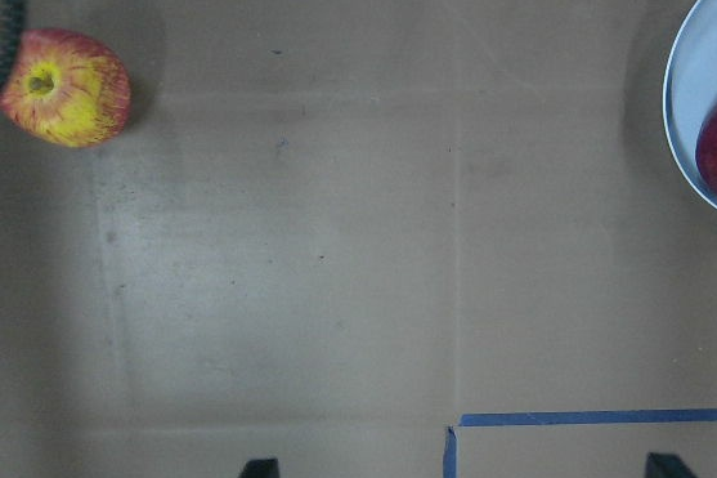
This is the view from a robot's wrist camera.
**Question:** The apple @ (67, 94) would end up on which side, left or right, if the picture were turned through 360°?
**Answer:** left

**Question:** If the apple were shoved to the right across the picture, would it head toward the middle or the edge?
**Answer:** the middle

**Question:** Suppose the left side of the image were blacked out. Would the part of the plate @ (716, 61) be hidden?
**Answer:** no

